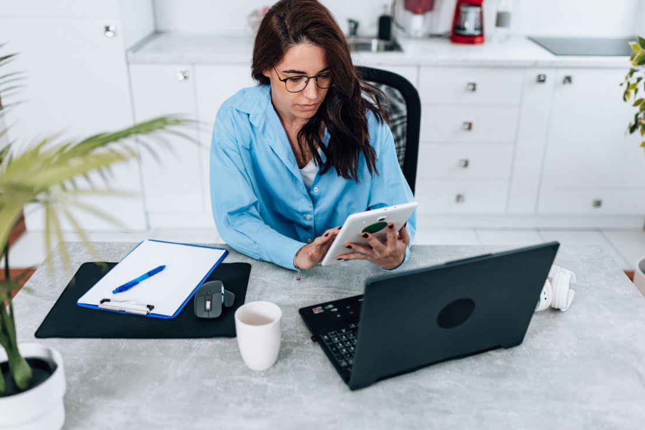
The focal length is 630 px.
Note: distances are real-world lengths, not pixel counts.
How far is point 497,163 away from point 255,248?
2.00 metres

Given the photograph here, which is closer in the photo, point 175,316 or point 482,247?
point 175,316

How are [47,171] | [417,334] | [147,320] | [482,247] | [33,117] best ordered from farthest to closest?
[33,117] > [482,247] > [147,320] > [417,334] > [47,171]

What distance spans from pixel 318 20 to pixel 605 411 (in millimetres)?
1002

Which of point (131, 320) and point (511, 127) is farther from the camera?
point (511, 127)

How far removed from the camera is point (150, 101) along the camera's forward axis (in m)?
2.96

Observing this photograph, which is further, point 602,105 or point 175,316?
point 602,105

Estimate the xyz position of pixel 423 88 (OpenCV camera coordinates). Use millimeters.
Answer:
(476, -595, 2946)

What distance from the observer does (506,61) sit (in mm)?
2879

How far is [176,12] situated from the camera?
11.1ft

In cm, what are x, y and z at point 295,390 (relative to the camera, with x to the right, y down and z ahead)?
(-4, 29, 105)

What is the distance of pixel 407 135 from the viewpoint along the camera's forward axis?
1.79 meters

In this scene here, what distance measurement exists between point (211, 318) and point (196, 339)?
0.06m

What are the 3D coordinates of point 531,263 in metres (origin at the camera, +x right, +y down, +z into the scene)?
(0.34, 0.08, 1.03)

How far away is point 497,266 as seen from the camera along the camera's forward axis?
994 mm

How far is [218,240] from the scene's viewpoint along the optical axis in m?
3.16

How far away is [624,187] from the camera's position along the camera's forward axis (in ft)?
10.5

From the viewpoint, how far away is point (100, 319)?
123 centimetres

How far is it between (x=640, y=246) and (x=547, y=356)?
7.68 feet

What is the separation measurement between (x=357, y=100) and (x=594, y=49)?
200 cm

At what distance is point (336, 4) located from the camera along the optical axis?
11.2ft

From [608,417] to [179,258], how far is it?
923 mm

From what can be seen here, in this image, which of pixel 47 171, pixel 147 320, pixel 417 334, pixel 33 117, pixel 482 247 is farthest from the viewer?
pixel 33 117
